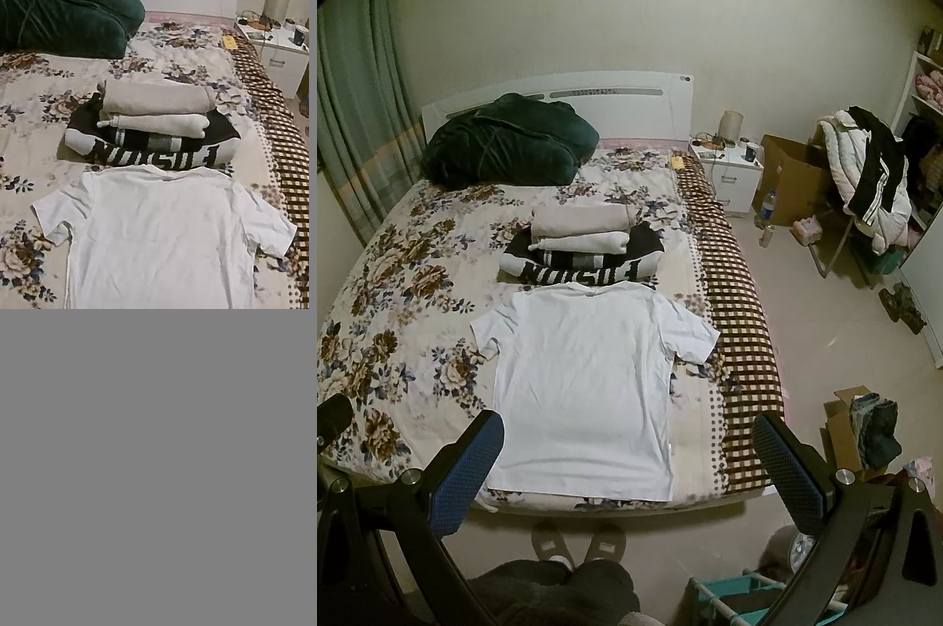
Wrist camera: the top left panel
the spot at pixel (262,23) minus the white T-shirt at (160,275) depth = 117 cm
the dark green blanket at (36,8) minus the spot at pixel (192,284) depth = 59 cm
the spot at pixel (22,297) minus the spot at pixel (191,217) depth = -18 cm
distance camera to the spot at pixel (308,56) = 180 cm
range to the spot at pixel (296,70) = 187 cm
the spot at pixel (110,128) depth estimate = 91 cm
